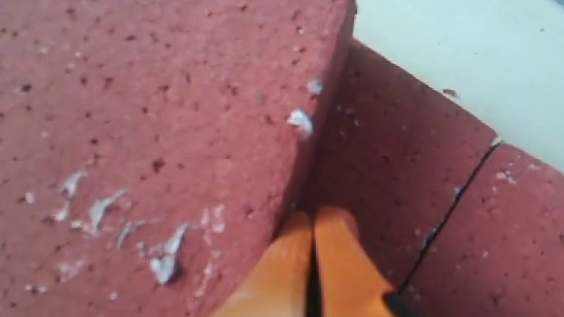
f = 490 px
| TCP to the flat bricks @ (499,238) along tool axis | 2.4 cm |
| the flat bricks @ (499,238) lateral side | right |
